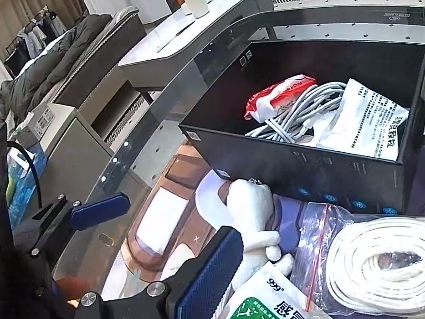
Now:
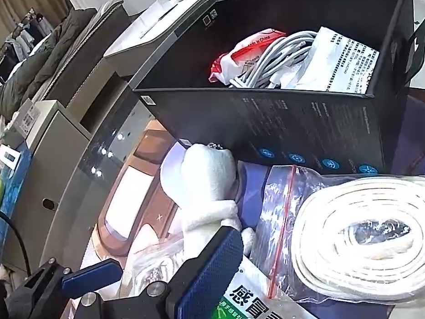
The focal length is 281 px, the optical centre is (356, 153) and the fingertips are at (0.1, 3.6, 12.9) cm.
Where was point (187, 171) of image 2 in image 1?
[233, 204]
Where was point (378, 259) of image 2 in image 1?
[397, 281]
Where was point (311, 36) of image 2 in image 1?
[341, 87]
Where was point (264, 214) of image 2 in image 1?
[302, 243]
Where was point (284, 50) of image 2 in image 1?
[317, 99]
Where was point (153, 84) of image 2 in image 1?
[197, 120]
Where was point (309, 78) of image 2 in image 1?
[341, 128]
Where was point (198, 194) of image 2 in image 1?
[244, 225]
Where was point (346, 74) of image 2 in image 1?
[371, 125]
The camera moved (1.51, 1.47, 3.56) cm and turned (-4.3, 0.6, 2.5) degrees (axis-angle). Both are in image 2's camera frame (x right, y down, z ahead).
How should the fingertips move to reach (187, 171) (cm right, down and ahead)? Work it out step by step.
Same point in image 1: (233, 204)
Lens distortion: too large to triangulate
Depth ≈ 14.8 cm
Right of the camera ≈ -10.2 cm
Down from the camera ≈ 1.1 cm
Offset = (right, down, depth) − fingertips = (-10.2, 1.1, 14.8) − (0.1, 3.6, 12.9) = (-10.3, -2.5, 1.9) cm
Would closing now pinch that exact spot? no
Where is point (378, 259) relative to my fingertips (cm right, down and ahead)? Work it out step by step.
Same point in image 1: (397, 281)
Lens distortion: too large to triangulate
Depth ≈ 12.2 cm
Right of the camera ≈ 1.0 cm
Down from the camera ≈ 4.9 cm
Offset = (right, down, depth) − fingertips = (1.0, 4.9, 12.2) − (0.1, 3.6, 12.9) = (0.9, 1.3, -0.7) cm
Would closing now pinch that exact spot? maybe
